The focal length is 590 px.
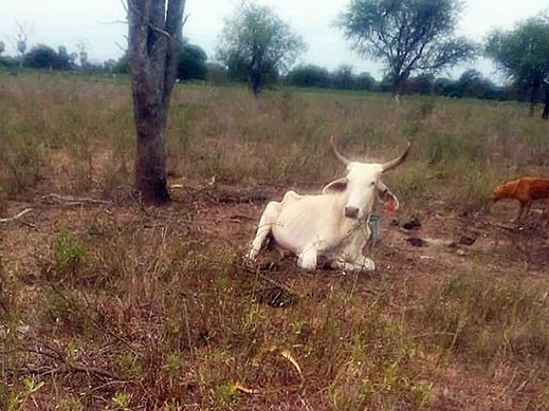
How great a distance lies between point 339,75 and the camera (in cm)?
4835

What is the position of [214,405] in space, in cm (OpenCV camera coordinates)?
(-25, 82, 242)

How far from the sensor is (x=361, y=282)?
164 inches

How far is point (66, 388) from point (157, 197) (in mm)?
3857

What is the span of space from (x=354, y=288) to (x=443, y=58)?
29223 mm

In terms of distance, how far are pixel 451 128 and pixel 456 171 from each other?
22.6ft

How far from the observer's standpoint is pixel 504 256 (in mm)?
5290

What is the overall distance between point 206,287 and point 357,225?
1.35 metres

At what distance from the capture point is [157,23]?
20.2ft

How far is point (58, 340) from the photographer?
2.97 m

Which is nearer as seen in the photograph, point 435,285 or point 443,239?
point 435,285

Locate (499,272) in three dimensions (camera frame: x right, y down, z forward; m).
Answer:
(1.81, 0.53, 4.72)

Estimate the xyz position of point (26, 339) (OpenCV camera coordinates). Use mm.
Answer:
(-1178, 639, 2845)

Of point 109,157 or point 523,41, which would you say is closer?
point 109,157

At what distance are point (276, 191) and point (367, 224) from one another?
2.92 metres

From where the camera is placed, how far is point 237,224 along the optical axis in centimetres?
589

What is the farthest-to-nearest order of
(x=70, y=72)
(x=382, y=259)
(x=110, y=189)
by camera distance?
(x=70, y=72) → (x=110, y=189) → (x=382, y=259)

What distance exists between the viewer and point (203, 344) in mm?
2968

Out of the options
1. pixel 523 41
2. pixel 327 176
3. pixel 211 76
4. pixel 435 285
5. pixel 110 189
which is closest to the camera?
pixel 435 285

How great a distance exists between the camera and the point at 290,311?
3370 millimetres

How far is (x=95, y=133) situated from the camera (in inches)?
390

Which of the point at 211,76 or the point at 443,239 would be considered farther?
the point at 211,76

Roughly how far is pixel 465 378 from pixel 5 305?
7.94 feet
